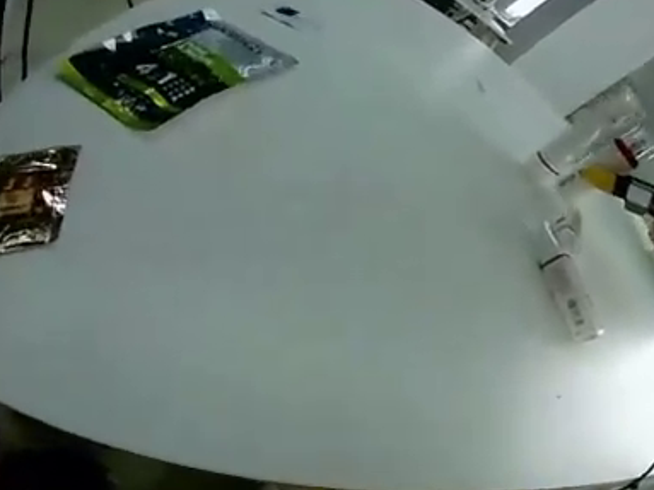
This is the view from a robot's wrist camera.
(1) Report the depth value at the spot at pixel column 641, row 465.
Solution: Approx. 22.1 cm.
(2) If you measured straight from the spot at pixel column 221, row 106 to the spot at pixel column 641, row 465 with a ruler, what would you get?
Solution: Approx. 50.9 cm.
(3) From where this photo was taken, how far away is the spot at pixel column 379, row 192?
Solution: Approx. 23.3 cm.
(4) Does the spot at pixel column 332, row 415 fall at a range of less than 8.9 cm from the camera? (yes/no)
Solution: No.
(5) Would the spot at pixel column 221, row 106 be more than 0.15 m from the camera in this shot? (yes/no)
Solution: Yes.
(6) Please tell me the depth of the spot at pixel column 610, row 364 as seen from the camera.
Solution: Approx. 28.3 cm.
